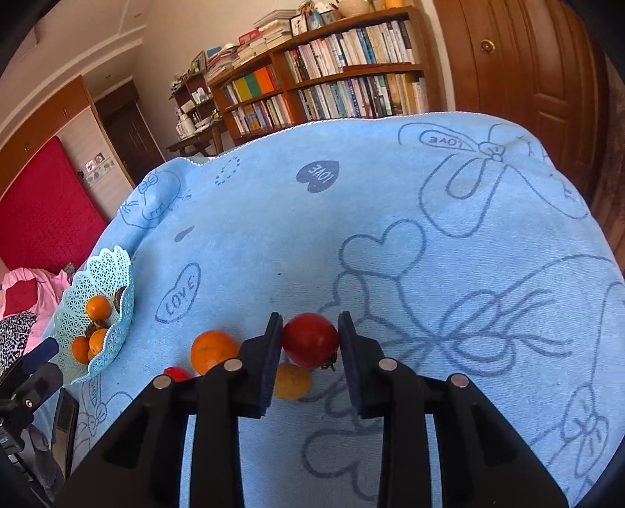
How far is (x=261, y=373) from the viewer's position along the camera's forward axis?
77mm

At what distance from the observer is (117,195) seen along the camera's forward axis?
8.482 feet

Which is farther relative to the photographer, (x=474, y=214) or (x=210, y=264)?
(x=210, y=264)

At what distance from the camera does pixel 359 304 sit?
17.2 centimetres

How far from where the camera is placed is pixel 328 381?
0.464ft

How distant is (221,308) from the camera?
21.3 centimetres

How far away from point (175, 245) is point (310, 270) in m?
0.23

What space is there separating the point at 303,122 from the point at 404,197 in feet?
4.37

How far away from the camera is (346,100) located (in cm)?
105.0

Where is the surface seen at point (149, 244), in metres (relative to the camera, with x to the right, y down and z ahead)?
(-0.274, -0.022, 0.342)

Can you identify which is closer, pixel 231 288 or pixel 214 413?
pixel 214 413

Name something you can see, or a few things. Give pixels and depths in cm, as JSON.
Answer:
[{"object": "small yellow-brown fruit", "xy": [291, 381], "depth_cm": 13.0}, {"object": "blue towel", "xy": [390, 203], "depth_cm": 23.2}, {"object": "small red fruit", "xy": [176, 373], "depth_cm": 15.4}, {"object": "tomato", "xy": [309, 339], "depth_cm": 11.5}]

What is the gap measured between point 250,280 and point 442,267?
171 millimetres

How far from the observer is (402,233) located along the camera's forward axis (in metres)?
0.20

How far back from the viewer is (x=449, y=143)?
27.8 centimetres

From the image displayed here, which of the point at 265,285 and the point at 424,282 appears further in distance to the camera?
the point at 265,285

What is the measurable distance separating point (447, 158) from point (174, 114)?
13.028ft

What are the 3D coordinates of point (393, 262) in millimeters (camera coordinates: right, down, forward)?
(66, 5, 185)
